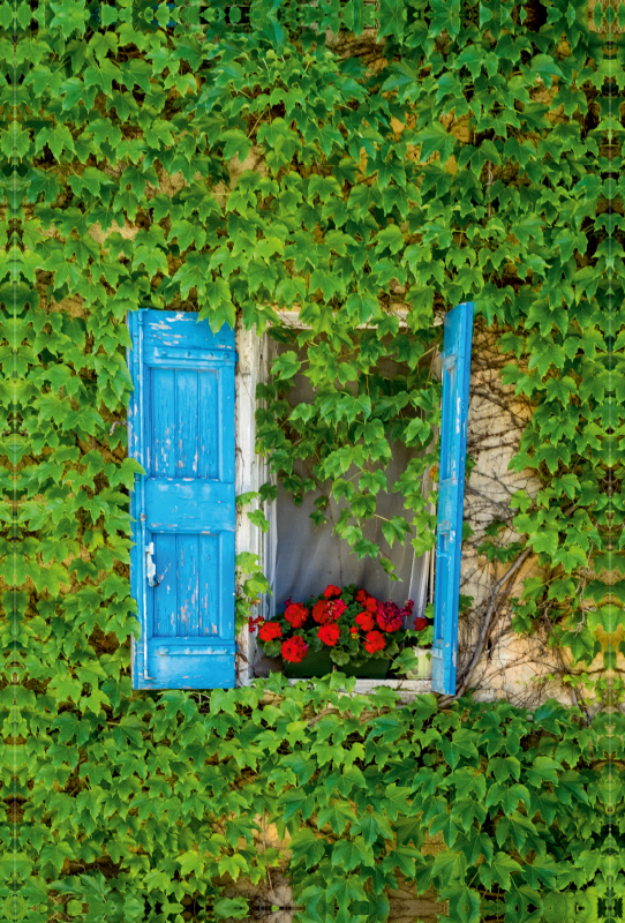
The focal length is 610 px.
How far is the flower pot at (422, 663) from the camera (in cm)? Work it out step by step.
Edge pixels: (418, 646), (418, 679)
Real size ≈ 17.1 cm
Size in the image = 679 − 646 = 33 px
Distance from the camera = focal length × real size / size in the image = 610 × 17.1 / 33 = 316.1 cm
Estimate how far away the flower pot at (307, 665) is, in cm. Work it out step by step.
Edge pixels: (283, 664), (332, 662)
Real size ≈ 25.2 cm
Size in the image = √((332 − 283)² + (664 − 662)²) = 49 px
Distance from the camera = focal length × real size / size in the image = 610 × 25.2 / 49 = 313.7 cm
